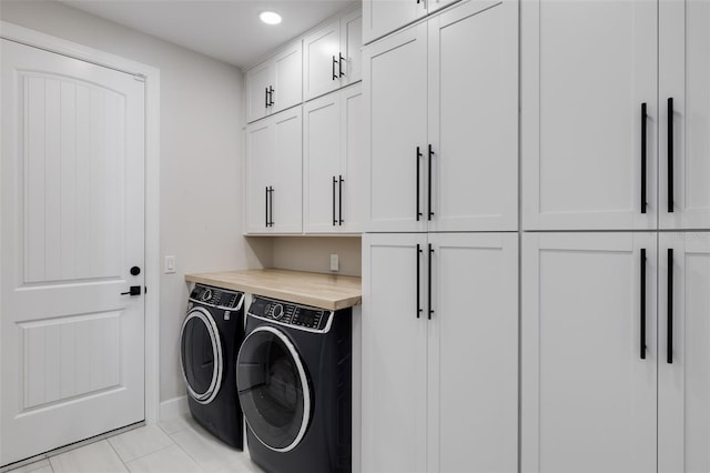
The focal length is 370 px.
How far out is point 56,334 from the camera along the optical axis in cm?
217

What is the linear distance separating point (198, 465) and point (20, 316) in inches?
50.9

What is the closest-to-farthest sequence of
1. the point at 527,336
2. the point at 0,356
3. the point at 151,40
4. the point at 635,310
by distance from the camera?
the point at 635,310 → the point at 527,336 → the point at 0,356 → the point at 151,40

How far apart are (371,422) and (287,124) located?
1981mm

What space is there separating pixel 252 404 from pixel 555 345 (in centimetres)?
153

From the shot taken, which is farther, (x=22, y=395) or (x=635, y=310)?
(x=22, y=395)

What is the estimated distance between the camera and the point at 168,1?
2.13 metres

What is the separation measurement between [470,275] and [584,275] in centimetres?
37

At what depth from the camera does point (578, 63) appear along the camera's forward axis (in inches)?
45.3

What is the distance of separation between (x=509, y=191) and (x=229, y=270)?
7.59 feet

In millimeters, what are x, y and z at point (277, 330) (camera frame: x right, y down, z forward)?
(-384, 467, 1832)

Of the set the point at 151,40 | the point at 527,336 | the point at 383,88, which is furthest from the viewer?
the point at 151,40

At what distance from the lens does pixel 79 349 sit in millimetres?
2252

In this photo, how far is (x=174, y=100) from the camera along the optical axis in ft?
8.65

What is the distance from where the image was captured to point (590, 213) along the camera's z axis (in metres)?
1.13

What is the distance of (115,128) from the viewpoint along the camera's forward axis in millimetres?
2375

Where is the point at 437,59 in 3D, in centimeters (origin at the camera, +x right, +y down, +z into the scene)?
(33, -71, 147)

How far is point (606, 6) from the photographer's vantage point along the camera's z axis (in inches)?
43.4

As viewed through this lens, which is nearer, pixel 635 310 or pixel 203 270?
pixel 635 310

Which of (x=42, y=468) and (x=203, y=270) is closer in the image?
(x=42, y=468)

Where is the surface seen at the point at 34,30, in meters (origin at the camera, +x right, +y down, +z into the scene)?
(-1.81, -1.16, 2.08)

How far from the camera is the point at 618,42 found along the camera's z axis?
108 cm

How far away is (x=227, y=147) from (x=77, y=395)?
1956 mm
